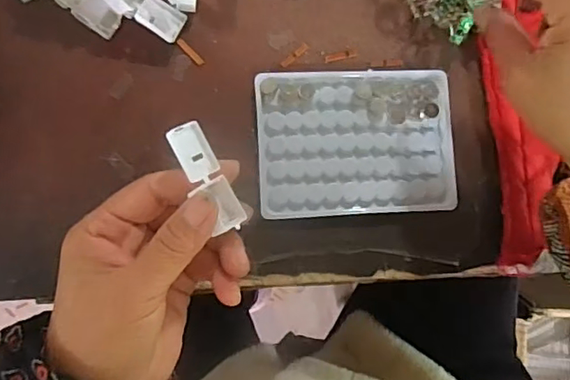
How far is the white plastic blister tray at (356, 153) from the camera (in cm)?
36.1
